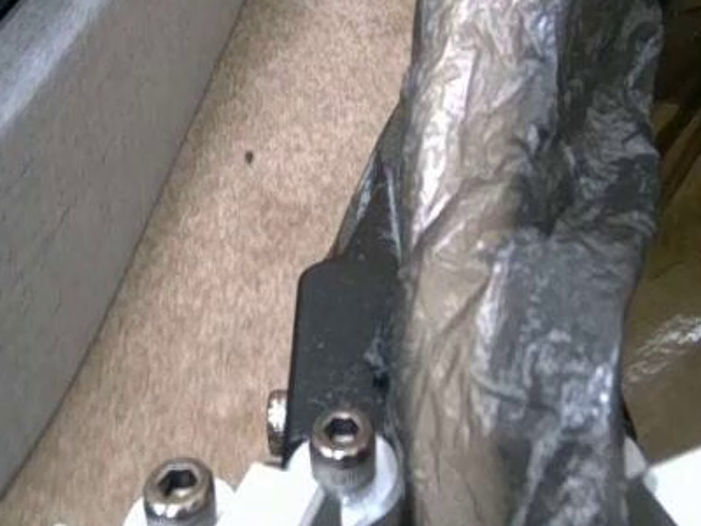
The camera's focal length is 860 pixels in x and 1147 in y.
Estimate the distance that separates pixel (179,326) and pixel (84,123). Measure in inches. ~5 in
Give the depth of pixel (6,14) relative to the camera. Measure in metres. ~0.51 m
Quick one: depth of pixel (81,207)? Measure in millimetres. ~563 mm
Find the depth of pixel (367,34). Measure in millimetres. ~833 mm
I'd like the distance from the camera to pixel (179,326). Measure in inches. ~24 in
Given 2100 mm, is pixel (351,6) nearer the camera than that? yes
